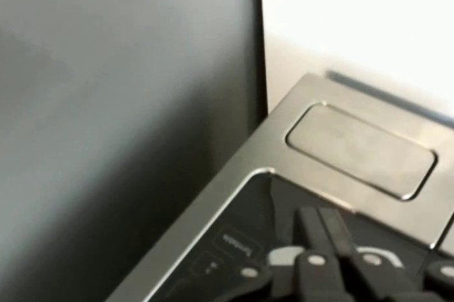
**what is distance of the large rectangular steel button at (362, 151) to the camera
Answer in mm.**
220 mm or so.

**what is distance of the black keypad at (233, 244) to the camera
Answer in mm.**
201 mm or so.

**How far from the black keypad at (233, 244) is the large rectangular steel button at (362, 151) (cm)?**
roughly 7.4 cm

